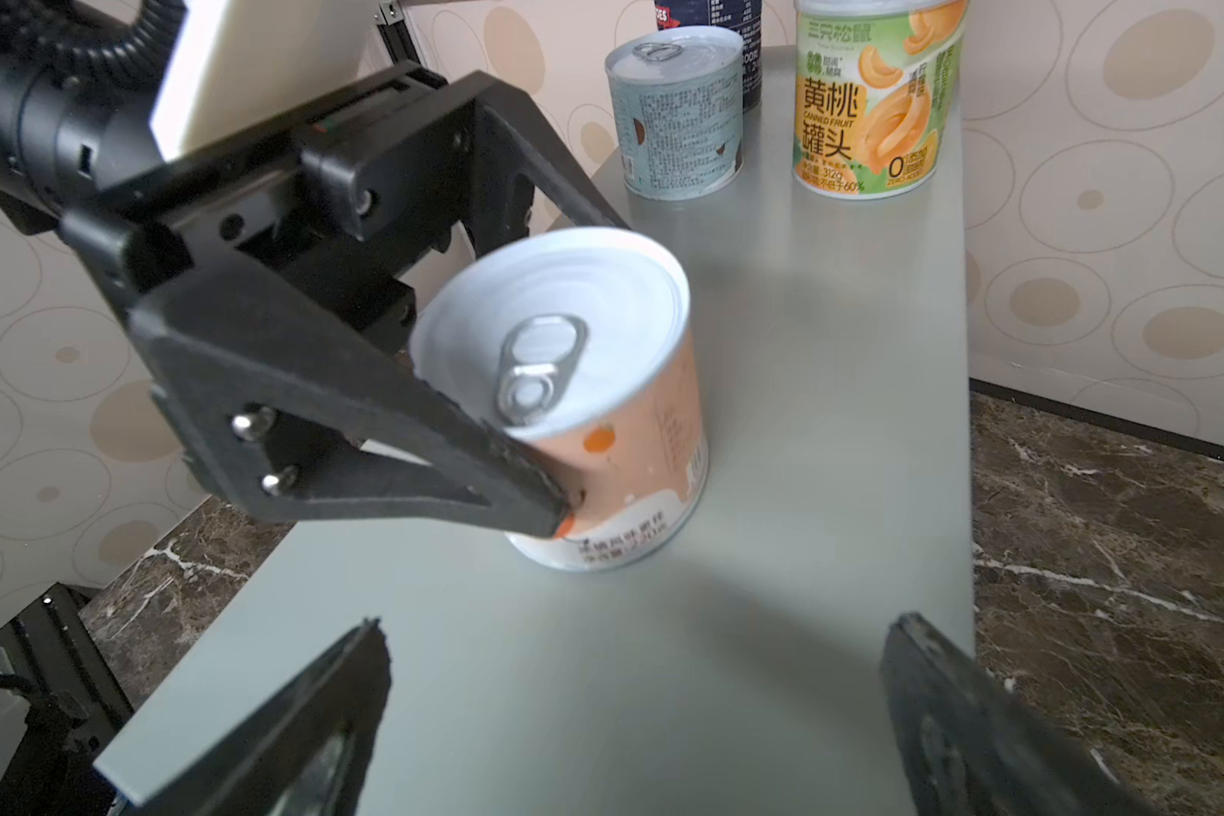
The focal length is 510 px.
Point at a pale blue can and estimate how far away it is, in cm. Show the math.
Position in the image: (676, 112)
Endpoints: (670, 29), (693, 198)
Size in pixels = √((693 - 670)² + (198 - 29)²) = 171 px
Real size ≈ 9.2 cm
Depth = focal length · real size / size in pixels = 510 · 9.2 / 171 = 27.4 cm
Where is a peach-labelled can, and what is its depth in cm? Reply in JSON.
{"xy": [603, 417], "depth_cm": 11.2}
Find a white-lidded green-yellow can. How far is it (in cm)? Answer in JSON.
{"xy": [874, 75], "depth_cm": 22.3}
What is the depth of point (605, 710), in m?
0.12
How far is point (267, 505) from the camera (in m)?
0.12
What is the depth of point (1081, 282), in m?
0.50
